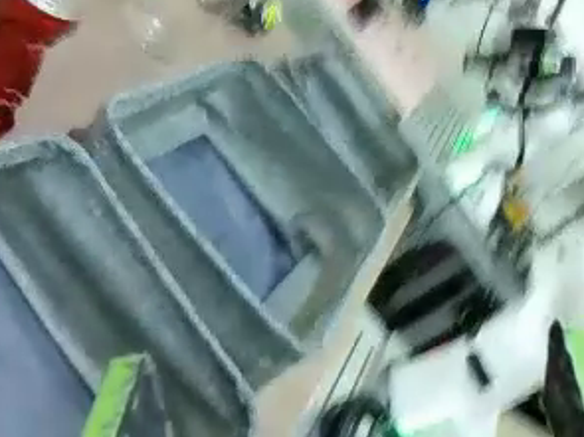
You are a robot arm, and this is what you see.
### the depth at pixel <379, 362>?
107 centimeters

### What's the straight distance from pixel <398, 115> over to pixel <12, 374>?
164 centimeters

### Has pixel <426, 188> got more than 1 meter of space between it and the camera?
Yes

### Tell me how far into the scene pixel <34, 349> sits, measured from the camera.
41 centimeters

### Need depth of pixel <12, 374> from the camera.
39 centimeters

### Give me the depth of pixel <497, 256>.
200 centimeters

